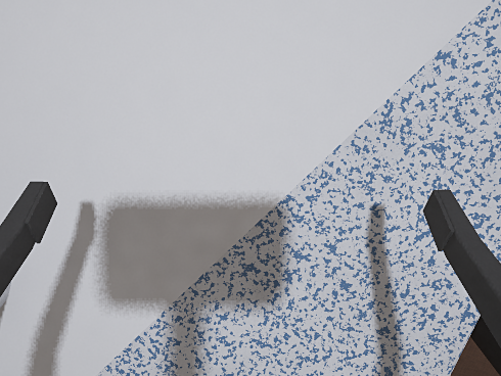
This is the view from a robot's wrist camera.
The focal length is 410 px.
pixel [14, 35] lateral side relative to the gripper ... left
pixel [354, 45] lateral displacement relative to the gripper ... right 4 centimeters
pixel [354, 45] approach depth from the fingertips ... 6 centimeters
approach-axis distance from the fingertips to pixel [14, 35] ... 7 centimeters
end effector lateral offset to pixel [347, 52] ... right 4 centimeters
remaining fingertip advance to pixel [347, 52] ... 6 centimeters
